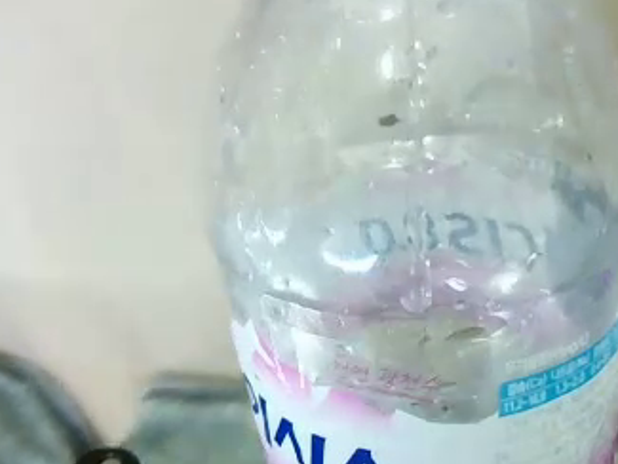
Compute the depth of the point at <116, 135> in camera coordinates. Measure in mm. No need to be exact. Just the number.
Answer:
258
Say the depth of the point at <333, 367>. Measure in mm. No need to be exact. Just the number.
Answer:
83
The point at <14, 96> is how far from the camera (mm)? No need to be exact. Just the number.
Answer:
272
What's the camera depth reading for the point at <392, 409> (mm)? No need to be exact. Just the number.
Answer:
82
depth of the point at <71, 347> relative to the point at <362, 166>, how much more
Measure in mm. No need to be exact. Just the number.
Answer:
289
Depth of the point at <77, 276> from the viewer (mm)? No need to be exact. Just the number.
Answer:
324
